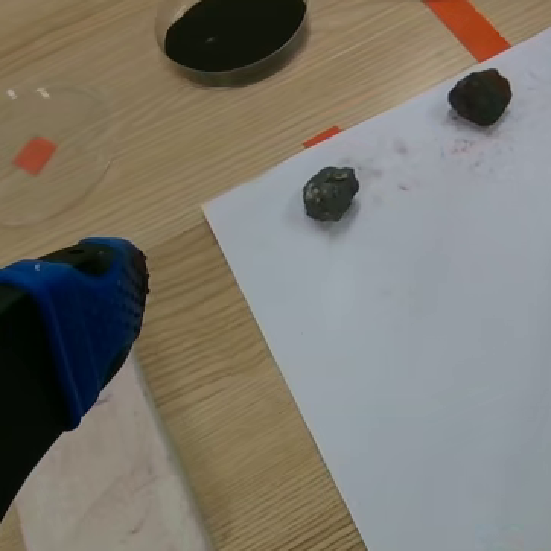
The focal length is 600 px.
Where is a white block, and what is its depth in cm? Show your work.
Location: (107, 490)
Edges: (20, 528), (178, 464)
Size in the image = √((178 - 20)² + (528 - 464)²) = 170 px
Physical size ≈ 6.4 cm
Depth = focal length · physical size / size in the image = 600 · 6.4 / 170 = 22.6 cm
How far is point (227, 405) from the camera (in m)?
0.249
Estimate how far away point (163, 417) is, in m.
0.250
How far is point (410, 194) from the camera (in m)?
0.282
